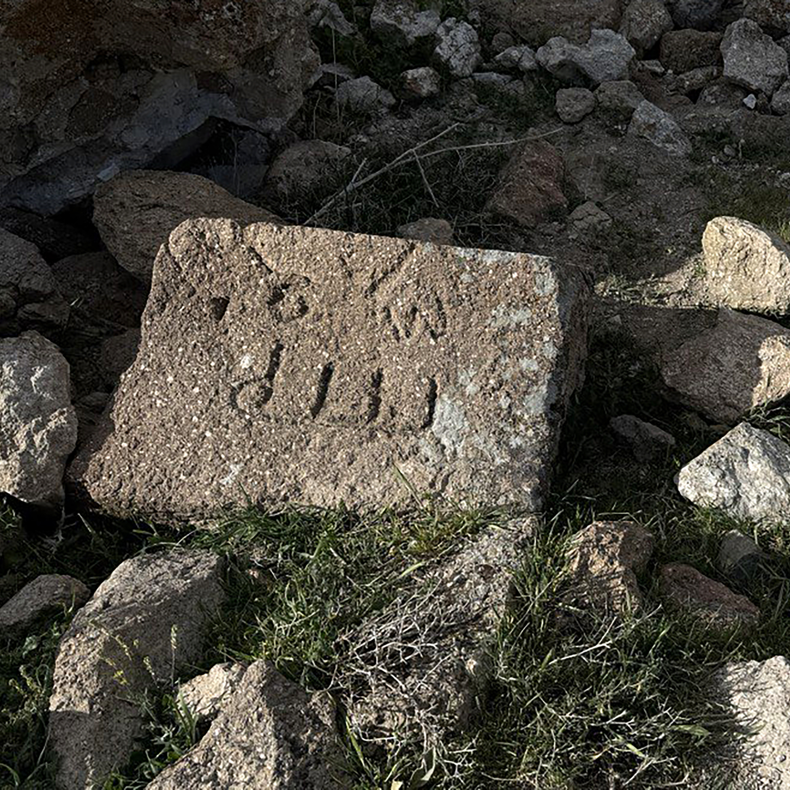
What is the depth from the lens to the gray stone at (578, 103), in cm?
502.7
